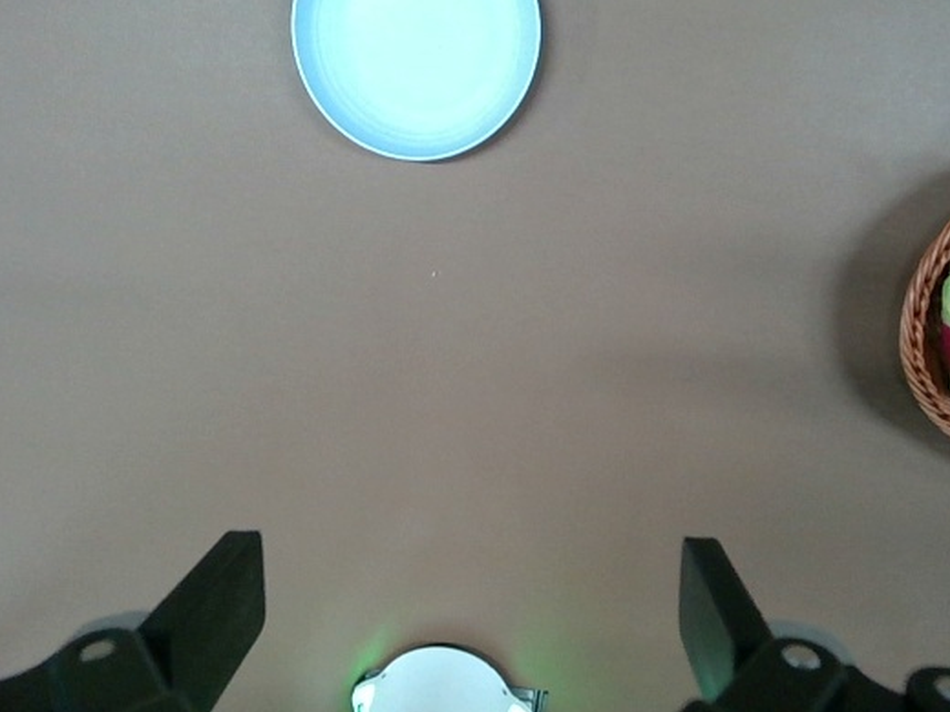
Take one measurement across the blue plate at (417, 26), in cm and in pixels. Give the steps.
Physical span ≈ 19.9 cm
Edge pixels: (291, 28), (541, 28)
Apparent span = 541 - 291 = 250 px
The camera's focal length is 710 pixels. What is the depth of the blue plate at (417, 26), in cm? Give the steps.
Depth = focal length · physical span / apparent span = 710 · 19.9 / 250 = 56.5 cm
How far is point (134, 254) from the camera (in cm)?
63.9
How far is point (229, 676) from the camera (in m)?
0.13
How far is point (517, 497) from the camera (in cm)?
67.8
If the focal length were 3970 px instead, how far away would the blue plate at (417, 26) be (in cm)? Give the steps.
Depth = focal length · physical span / apparent span = 3970 · 19.9 / 250 = 316.0 cm
